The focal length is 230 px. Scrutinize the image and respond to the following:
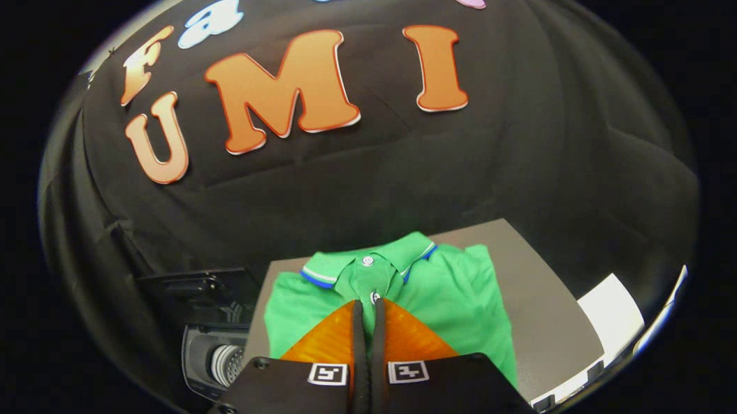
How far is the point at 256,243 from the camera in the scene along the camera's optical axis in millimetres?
744

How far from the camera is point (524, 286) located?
21.6cm

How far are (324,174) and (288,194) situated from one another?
0.130 meters

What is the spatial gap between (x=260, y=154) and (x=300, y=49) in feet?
1.142

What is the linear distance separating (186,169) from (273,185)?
1.055ft

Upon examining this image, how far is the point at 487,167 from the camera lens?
2.159 feet

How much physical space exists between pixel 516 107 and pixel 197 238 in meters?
1.265

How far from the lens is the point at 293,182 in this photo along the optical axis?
63.2cm

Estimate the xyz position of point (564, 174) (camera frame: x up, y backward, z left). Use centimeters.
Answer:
(16.0, -69.1, -82.3)

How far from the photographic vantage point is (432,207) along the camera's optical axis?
0.724m

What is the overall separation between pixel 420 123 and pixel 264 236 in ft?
2.118

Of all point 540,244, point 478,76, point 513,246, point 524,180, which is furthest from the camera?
point 540,244

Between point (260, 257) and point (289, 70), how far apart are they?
0.730 meters

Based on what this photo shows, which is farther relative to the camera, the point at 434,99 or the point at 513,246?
the point at 434,99

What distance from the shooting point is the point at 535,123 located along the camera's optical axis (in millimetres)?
577

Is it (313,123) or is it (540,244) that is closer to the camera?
(313,123)

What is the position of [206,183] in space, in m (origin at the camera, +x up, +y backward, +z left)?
(0.087, -0.596, 0.517)

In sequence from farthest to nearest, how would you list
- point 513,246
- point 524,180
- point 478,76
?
point 524,180
point 478,76
point 513,246

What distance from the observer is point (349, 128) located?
0.564 metres

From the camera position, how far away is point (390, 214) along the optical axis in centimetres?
72.6

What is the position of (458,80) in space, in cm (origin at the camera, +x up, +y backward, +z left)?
(40.2, -50.5, -24.8)

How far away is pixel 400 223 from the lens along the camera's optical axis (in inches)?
29.45

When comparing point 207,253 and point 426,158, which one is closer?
point 426,158
